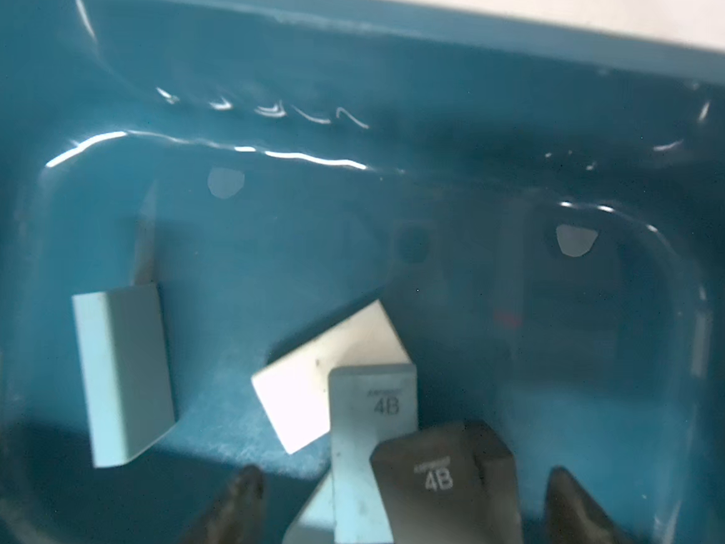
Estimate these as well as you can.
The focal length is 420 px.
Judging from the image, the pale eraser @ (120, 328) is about 45 mm long.
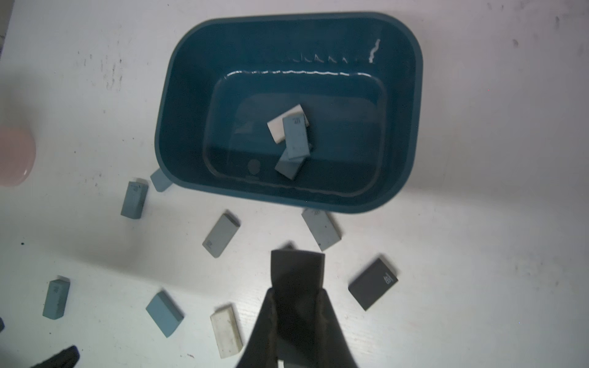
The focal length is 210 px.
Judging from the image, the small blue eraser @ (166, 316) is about 45 mm long.
